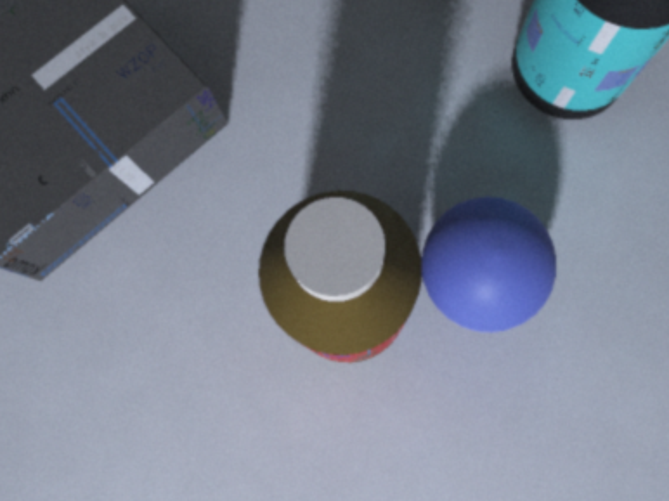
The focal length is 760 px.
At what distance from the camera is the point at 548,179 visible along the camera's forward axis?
38.5 centimetres

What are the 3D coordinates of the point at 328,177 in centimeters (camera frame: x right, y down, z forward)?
(-0.3, -3.8, 39.1)

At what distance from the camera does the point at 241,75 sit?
403 mm

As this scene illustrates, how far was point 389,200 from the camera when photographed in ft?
1.270

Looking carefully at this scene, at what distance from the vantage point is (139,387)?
377mm

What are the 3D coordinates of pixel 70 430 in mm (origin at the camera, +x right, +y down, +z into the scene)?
(-124, 84, 375)

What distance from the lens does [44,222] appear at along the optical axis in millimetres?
340

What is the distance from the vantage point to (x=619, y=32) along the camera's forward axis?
0.954ft

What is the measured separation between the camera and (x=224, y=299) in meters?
0.382

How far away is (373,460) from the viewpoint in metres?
0.366

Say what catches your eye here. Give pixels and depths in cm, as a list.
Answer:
- box [51, 122]: 34.7 cm
- bottle [340, 269]: 22.7 cm
- ball [489, 264]: 31.7 cm
